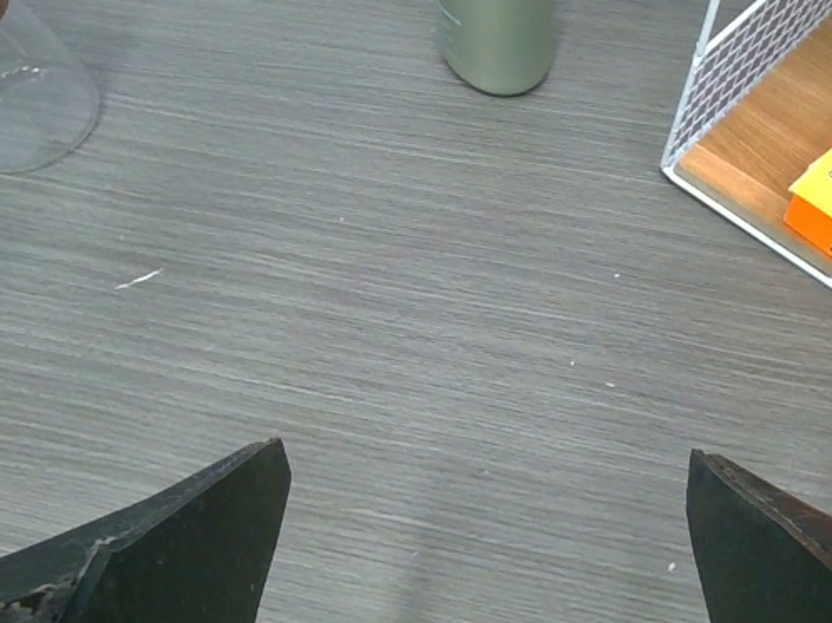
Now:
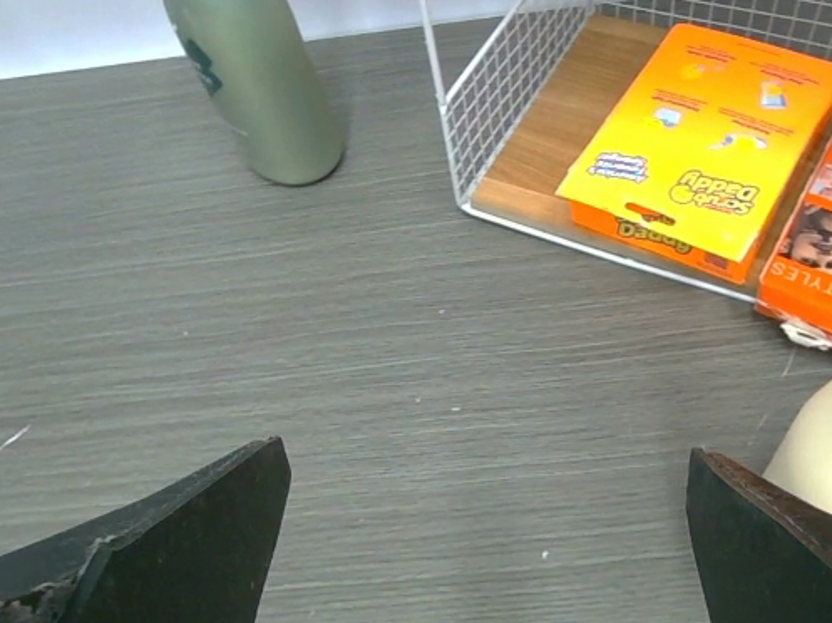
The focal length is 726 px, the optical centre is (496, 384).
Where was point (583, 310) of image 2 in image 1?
[768, 319]
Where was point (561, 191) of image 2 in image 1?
[795, 187]
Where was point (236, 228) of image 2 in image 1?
[416, 121]
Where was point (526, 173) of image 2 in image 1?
[743, 153]
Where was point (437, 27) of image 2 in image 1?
out of view
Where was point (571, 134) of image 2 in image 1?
[802, 124]
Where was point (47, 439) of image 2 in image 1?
[177, 289]
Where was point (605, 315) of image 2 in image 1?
[790, 331]
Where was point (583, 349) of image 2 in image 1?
[759, 361]
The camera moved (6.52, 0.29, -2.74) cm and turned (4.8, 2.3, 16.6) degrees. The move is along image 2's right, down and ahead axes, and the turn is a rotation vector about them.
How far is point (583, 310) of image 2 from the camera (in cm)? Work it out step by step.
In image 1: (768, 319)
Lens distortion: small
Corrected for the turn = (768, 319) rotated by (-4.8, -2.3, -16.6) degrees = (713, 310)
Shift in x = 713 - 583 = 130 px
Pixels from centre = 713 - 496 = 217 px
Depth = (focal length * move right - pixels from centre * move ahead) / shift = (726 * 6.52 - 217 * (-2.74)) / 130 = (4733.52 - (-594.58)) / 130 = 5328.1 / 130 = 41.0 cm
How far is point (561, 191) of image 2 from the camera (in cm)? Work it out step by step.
In image 1: (795, 187)
Lens distortion: small
Corrected for the turn = (795, 187) rotated by (-4.8, -2.3, -16.6) degrees = (698, 183)
Shift in x = 698 - 561 = 137 px
Pixels from centre = 698 - 496 = 202 px
Depth = (focal length * move right - pixels from centre * move ahead) / shift = (726 * 6.52 - 202 * (-2.74)) / 137 = (4733.52 - (-553.48)) / 137 = 5287 / 137 = 38.6 cm
